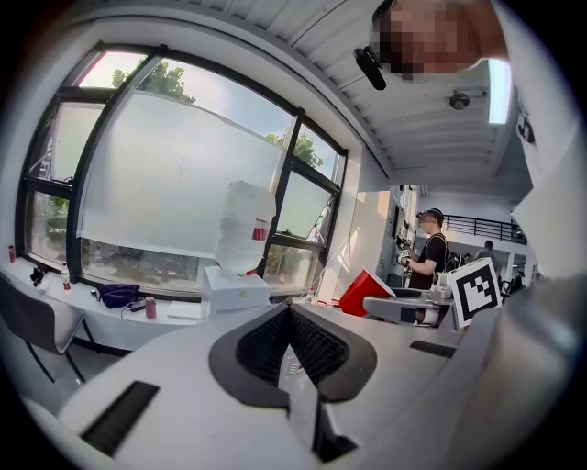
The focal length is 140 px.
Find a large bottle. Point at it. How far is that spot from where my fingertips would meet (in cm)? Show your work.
Where the fingertips would meet: pixel (302, 298), depth ≈ 11.0 cm
Large bottle: pixel (249, 206), depth ≈ 60.4 cm
Forward = object depth − fingertip depth = 60.4 − 11.0 = 49.4 cm
Right of the fingertips ≈ -20.1 cm
Down from the fingertips ≈ -18.4 cm
Distance = √(forward² + right² + down²) = √(49.4² + (-20.1)² + (-18.4)²) = 56.4 cm
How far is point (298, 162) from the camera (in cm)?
139.5
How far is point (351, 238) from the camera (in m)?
1.63
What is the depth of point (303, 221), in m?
1.69
